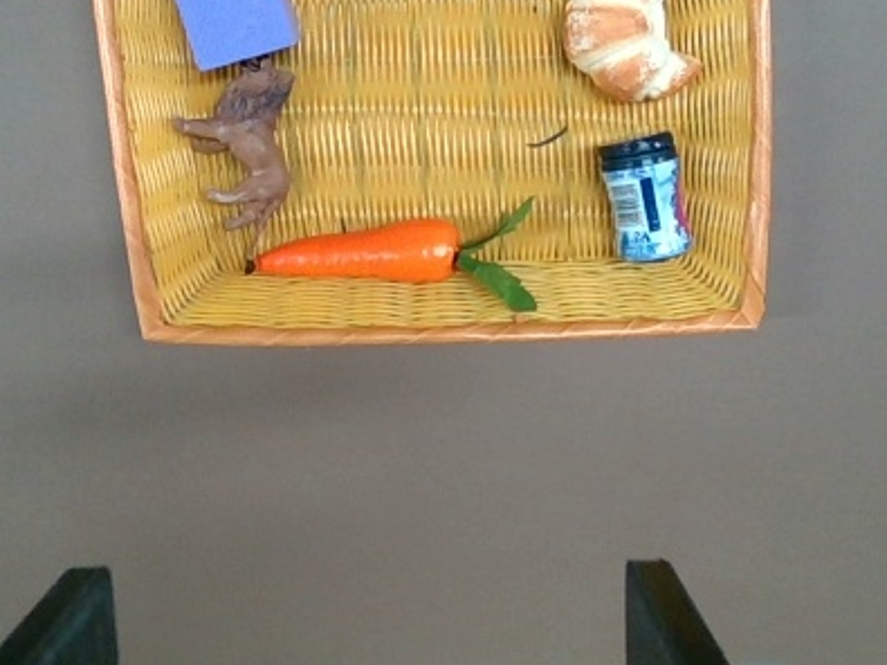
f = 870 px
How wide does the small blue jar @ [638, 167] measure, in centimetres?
~4.3 centimetres
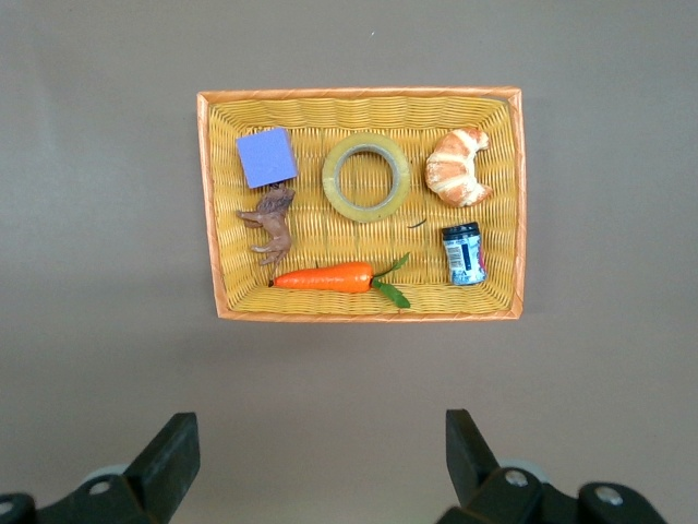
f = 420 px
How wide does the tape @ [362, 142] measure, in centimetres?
~11.2 centimetres
